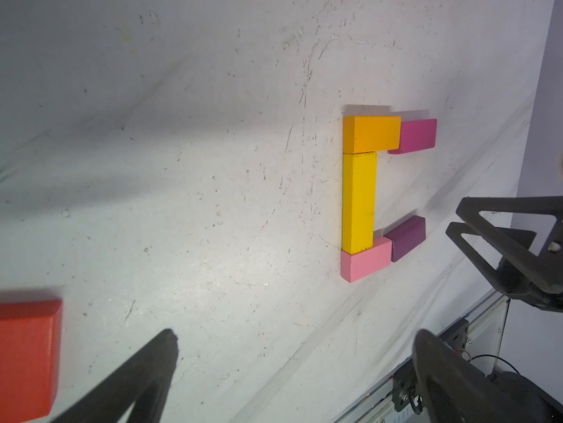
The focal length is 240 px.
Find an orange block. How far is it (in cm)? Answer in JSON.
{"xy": [18, 362], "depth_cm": 12.2}
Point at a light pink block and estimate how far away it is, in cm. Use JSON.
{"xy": [370, 260], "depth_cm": 24.8}
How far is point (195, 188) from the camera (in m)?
0.161
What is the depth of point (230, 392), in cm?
21.1
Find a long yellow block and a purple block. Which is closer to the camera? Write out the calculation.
Long yellow block: pixel (358, 163), depth ≈ 21.2 cm
Purple block: pixel (407, 235), depth ≈ 27.6 cm
Comparison: 21.2 < 27.6
Closer: long yellow block
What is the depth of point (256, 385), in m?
0.225
